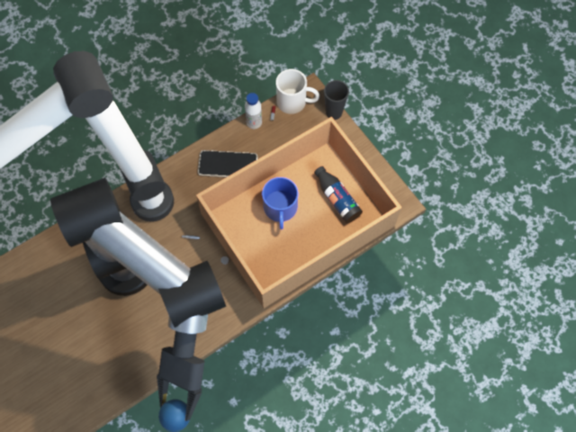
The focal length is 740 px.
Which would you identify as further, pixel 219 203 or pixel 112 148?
pixel 219 203

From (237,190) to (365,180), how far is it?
0.330 m

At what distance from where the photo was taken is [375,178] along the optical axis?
1.819 meters

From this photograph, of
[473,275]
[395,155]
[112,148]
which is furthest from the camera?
[395,155]

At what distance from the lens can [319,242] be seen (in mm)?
1879

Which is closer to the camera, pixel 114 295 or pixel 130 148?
pixel 130 148

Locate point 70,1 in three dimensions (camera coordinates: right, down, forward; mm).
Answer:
(-917, -905, 3118)

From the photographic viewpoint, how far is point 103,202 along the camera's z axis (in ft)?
4.650

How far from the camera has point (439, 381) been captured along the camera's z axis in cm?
251.4

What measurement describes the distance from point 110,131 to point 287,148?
0.515 metres

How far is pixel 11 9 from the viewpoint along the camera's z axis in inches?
122.09

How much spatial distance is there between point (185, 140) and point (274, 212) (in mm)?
1115

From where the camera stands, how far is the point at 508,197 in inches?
109.32

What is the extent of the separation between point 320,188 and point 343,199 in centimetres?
7.5

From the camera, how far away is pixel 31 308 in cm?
181.3

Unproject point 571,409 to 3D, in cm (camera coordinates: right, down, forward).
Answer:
(95.2, 65.0, 247.8)

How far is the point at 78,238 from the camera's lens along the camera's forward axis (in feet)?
4.696

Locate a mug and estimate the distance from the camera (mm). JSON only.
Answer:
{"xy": [280, 200], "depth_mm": 1919}
